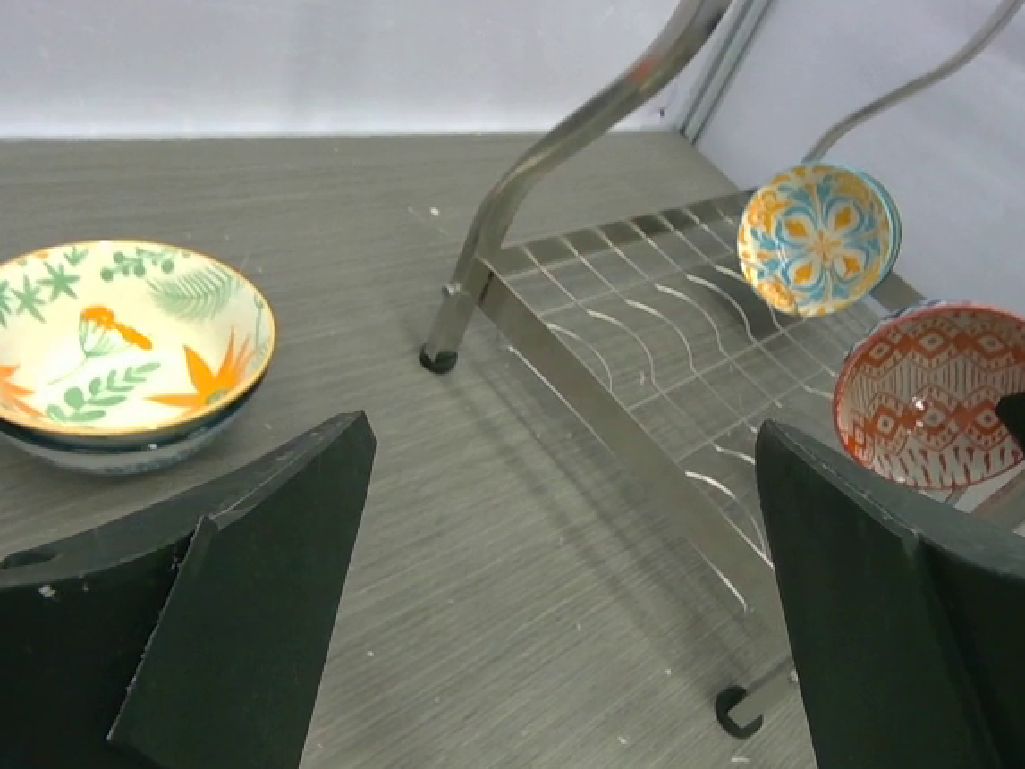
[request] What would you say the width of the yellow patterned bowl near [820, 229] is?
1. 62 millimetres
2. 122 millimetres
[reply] 2
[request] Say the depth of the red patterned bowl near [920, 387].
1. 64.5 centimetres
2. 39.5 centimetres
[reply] 2
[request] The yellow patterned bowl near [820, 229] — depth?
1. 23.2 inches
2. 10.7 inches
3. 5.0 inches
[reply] 1
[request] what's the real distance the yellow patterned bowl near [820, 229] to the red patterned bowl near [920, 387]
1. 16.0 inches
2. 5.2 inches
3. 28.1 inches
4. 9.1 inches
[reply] 4
